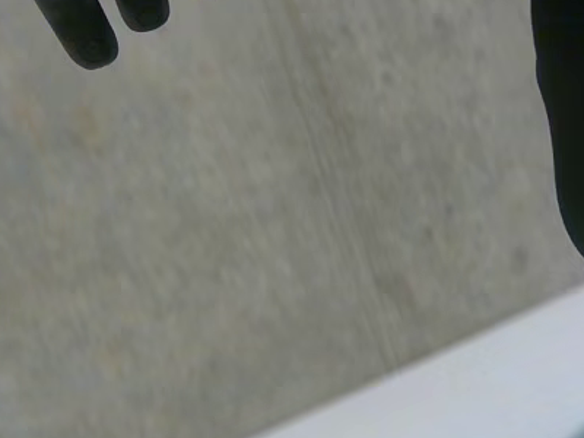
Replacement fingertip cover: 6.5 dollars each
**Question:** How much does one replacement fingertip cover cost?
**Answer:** One replacement fingertip cover costs 6.5 dollars.

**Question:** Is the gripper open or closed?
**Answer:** It looks open.

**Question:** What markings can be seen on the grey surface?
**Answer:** It has a mottled look with faint, slanting parallel lines running down it.

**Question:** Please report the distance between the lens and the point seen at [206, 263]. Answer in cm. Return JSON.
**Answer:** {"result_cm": 67}

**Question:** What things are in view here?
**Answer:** There is a mottled grey surface, a plain white area at the lower right, and dark gripper fingers at the edges.

